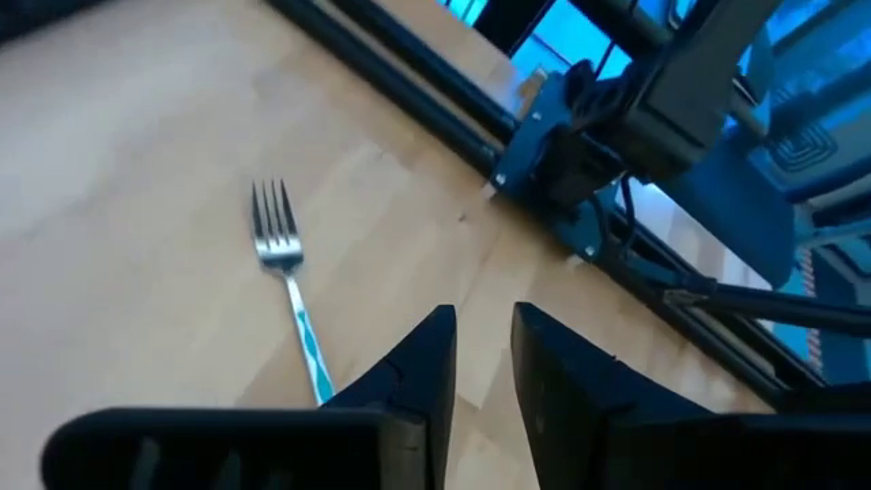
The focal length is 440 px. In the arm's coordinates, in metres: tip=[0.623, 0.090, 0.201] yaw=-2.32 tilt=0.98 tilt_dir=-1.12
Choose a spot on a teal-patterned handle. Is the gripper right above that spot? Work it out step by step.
Teal-patterned handle: at (321, 383)
Going straight down, the gripper lands at: (302, 430)
Error right in the picture ≈ 0.007 m
Error up in the picture ≈ 0.029 m
Picture right, in the arm's axes = (cos(yaw), sin(yaw)) = (cos(-2.32), sin(-2.32)) = (-0.681, -0.732)
Picture up, in the arm's axes = (-sin(yaw), cos(yaw)) = (0.732, -0.681)
Move = error right · picture right + error up · picture up = 0.007 · (-0.681, -0.732) + 0.029 · (0.732, -0.681) = (0.016, -0.025) m
New position = tip + move = (0.623, 0.090) + (0.016, -0.025) = (0.639, 0.065) m
Length of the move = √(0.016² + (-0.025)²) = 0.030 m
Lined up (within 0.02 m)? 0.030 ≥ 0.02, so no
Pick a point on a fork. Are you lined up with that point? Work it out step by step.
Fork: at (276, 238)
Going straight down, the gripper lands at: (302, 430)
Error right in the picture ≈ -0.036 m
Error up in the picture ≈ 0.118 m
Picture right, in the arm's axes = (cos(yaw), sin(yaw)) = (cos(-2.32), sin(-2.32)) = (-0.681, -0.732)
Picture up, in the arm's axes = (-sin(yaw), cos(yaw)) = (0.732, -0.681)
Move = error right · picture right + error up · picture up = -0.036 · (-0.681, -0.732) + 0.118 · (0.732, -0.681) = (0.111, -0.054) m
New position = tip + move = (0.623, 0.090) + (0.111, -0.054) = (0.734, 0.036) m
Length of the move = √(0.111² + (-0.054)²) = 0.123 m
Lined up (within 0.02 m)? 0.123 ≥ 0.02, so no
